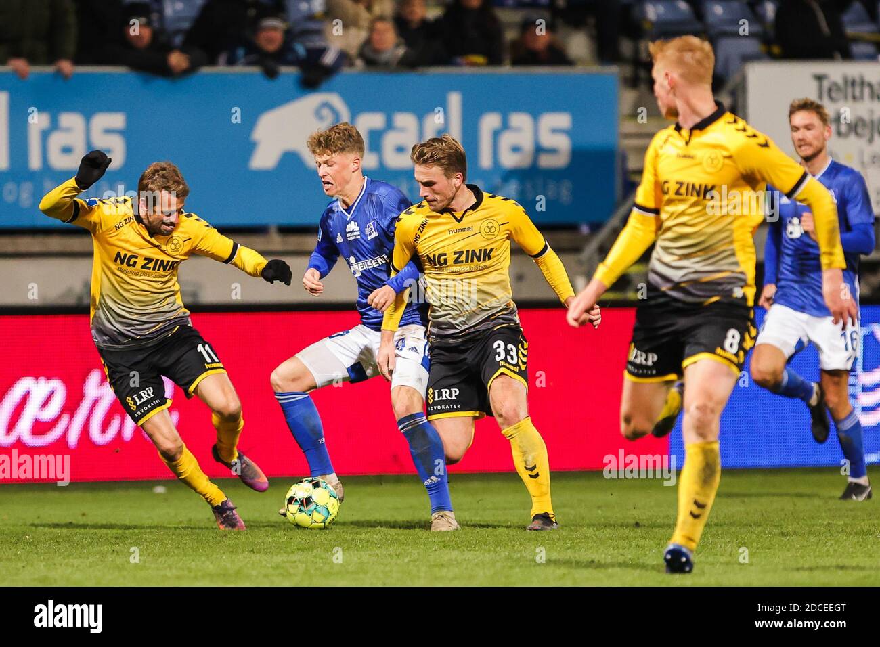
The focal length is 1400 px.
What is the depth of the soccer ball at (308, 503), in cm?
768.4
